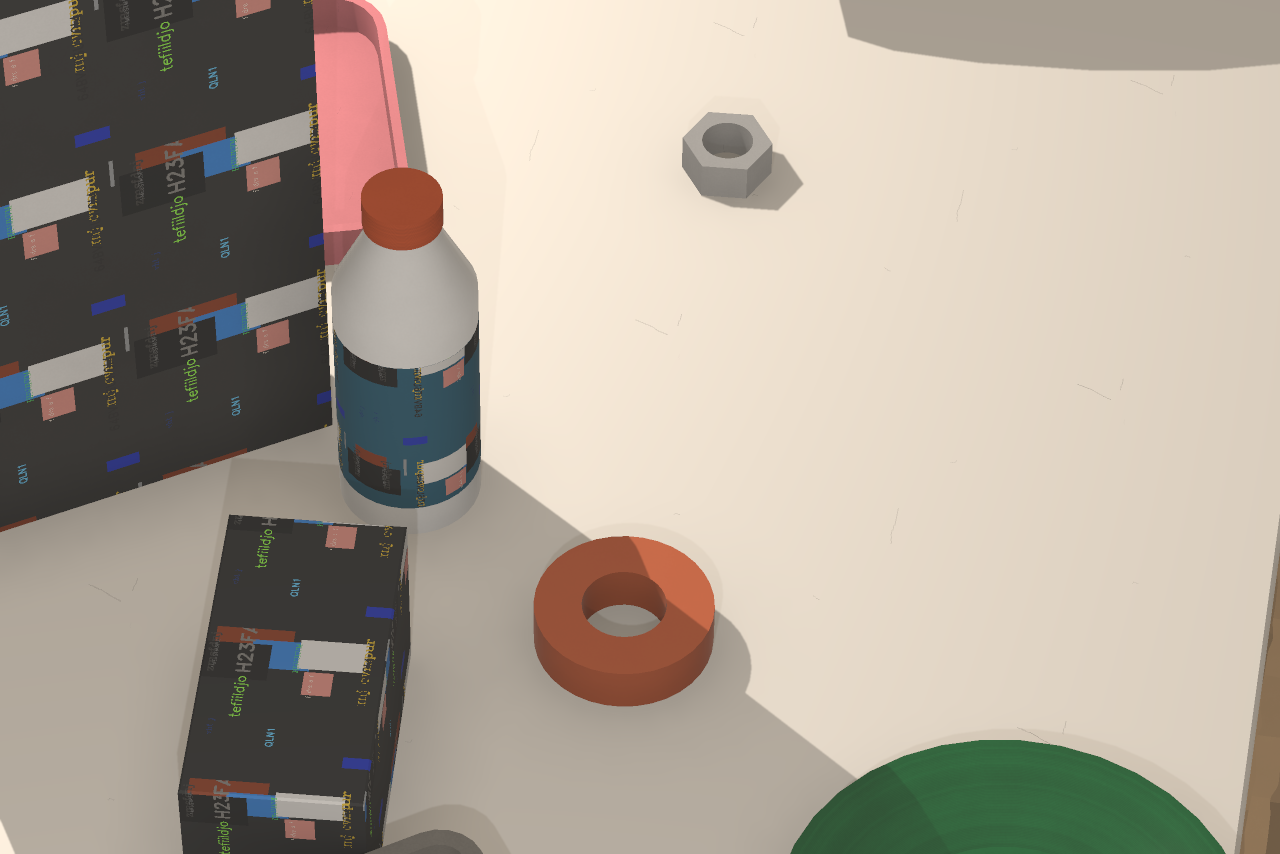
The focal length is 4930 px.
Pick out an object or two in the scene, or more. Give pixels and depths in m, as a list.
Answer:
- nut [730, 140]: 2.035 m
- box [299, 690]: 1.748 m

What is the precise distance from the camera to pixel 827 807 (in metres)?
1.783

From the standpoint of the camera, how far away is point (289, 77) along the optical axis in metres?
1.789

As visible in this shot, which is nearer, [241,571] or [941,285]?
[241,571]

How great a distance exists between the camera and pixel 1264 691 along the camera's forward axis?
8.961 feet

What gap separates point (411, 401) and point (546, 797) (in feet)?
0.516

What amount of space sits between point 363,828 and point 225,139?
0.859ft

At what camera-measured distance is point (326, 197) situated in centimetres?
201.5

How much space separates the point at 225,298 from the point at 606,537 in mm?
170

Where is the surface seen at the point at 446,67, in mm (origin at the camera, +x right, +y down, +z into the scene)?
(-81, -151, 2072)

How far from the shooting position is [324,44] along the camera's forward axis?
6.812 feet

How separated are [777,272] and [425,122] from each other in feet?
0.551

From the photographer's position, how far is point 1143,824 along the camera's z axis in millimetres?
1786

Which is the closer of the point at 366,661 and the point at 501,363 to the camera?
the point at 366,661

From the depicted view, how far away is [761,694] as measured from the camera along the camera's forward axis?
72.62 inches

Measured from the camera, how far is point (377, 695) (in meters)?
1.747

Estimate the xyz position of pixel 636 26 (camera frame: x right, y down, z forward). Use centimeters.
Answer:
(-0.1, -17.0, 209.1)

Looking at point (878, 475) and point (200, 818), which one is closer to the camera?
point (200, 818)
